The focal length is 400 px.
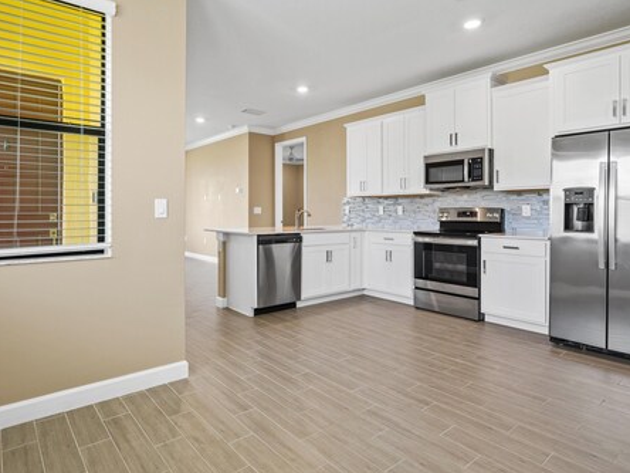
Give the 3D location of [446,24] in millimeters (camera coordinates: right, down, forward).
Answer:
(1144, -1872, 3508)

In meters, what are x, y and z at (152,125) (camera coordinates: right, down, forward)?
(-1.06, -0.72, 2.45)

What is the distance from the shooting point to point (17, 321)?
2.03 metres

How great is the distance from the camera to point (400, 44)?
3.90 m

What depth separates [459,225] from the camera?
192 inches

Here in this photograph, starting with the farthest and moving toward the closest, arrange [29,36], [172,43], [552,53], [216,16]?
[552,53], [216,16], [172,43], [29,36]

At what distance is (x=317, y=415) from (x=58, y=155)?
6.88ft

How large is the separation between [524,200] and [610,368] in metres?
1.86

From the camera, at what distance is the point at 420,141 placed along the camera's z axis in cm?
505

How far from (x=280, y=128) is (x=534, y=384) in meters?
6.13

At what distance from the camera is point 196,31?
11.4 ft

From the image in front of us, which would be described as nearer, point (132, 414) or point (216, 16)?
point (132, 414)

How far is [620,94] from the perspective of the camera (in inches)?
132

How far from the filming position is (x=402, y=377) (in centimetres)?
290

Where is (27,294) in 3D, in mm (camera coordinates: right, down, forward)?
(-1563, 315, 2052)

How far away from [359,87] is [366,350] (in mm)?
3480

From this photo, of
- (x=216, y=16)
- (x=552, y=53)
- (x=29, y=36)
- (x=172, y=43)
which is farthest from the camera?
(x=552, y=53)

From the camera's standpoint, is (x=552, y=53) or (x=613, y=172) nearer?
(x=613, y=172)

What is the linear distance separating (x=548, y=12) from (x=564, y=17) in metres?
0.23

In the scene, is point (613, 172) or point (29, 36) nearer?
point (29, 36)

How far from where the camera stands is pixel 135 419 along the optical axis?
85.7 inches

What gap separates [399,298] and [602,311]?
2123mm

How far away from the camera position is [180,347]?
269 centimetres
